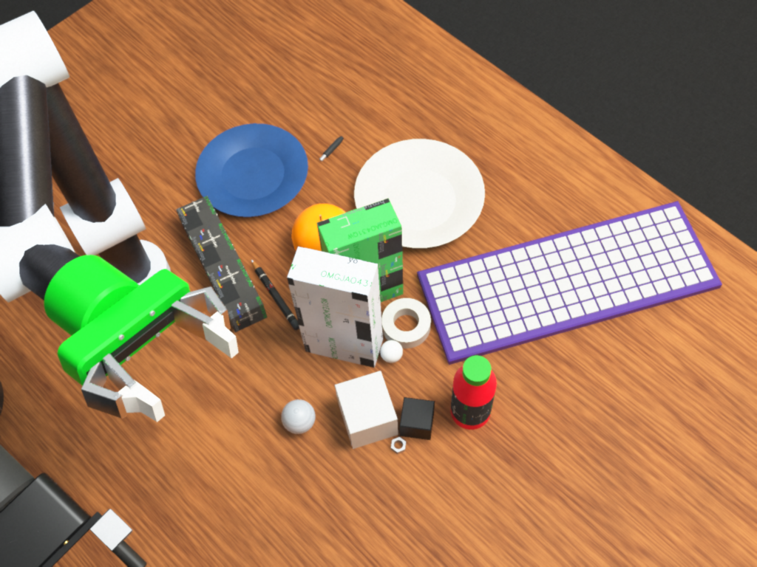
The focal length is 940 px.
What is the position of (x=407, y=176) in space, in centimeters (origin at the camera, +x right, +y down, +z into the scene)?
(4.0, -14.5, 126.8)

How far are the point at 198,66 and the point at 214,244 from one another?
33.5cm

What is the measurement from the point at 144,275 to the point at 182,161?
208 millimetres

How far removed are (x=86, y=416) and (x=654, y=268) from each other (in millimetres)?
722

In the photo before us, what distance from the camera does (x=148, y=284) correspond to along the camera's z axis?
32.01 inches

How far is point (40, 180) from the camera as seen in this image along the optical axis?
0.855 metres

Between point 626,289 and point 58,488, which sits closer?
point 58,488

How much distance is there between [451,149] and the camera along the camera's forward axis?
4.153 ft

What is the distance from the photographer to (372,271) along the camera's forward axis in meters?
0.985

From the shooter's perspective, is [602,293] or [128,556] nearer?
[128,556]

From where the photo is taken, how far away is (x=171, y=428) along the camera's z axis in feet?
3.658

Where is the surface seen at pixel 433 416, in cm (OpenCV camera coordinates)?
(6.5, 15.8, 110.7)

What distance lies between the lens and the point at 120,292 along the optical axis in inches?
31.54

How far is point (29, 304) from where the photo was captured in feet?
3.937

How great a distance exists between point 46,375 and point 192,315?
1.456 feet

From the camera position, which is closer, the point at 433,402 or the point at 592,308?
the point at 433,402

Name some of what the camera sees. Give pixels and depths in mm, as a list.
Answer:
- pencil (276,296): 1183 mm
- plate (251,170): 1282 mm

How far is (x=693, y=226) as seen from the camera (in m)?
1.222
